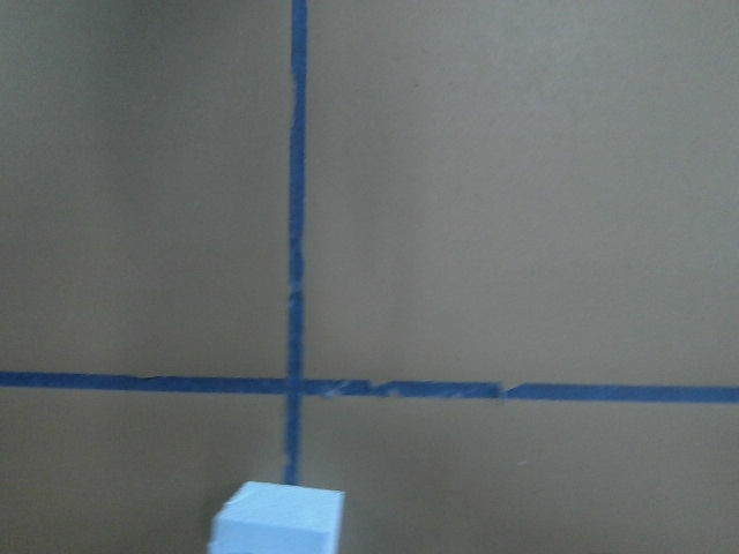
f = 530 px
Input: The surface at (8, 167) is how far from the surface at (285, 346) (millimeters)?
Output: 213 millimeters
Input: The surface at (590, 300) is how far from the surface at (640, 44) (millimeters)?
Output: 157 millimeters
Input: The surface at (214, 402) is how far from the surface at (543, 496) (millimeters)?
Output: 205 millimeters
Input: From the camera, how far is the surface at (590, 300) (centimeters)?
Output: 31.6 centimeters
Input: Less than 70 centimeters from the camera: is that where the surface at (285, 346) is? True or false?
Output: true
